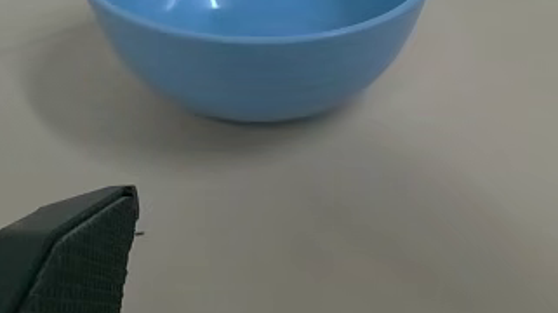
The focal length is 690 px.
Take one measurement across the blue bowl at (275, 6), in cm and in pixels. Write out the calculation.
Physical size ≈ 11.1 cm
Edge pixels: (91, 6), (421, 6)
Size in the image = 421 - 91 = 330 px
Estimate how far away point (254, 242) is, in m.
0.215
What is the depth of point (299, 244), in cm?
21.5
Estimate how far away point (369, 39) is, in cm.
22.6
